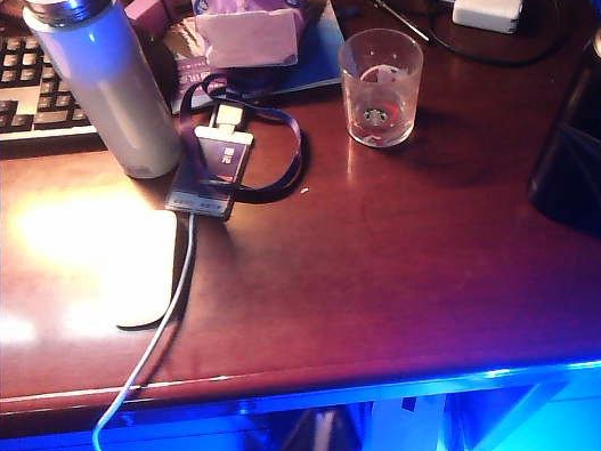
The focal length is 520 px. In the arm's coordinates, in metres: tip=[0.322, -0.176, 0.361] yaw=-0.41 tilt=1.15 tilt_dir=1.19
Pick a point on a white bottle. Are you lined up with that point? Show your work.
White bottle: at (75, 18)
Spot straight below the gripper: below the image
Offset right in the image: about -0.213 m
Offset up in the image: about 0.301 m
Image right, in the arm's axes = (cos(yaw), sin(yaw)) = (cos(-0.41), sin(-0.41)) = (0.917, -0.399)
Image up, in the arm's axes = (-sin(yaw), cos(yaw)) = (0.399, 0.917)
Move = offset right * image right + offset up * image up = -0.213 * (0.917, -0.399) + 0.301 * (0.399, 0.917) = (-0.075, 0.361) m
New position = tip + move = (0.322, -0.176) + (-0.075, 0.361) = (0.247, 0.185) m
Distance to move = sqrt((-0.075)^2 + 0.361^2) = 0.369 m
Lined up (within 0.02 m)? 0.369 >= 0.02, so no
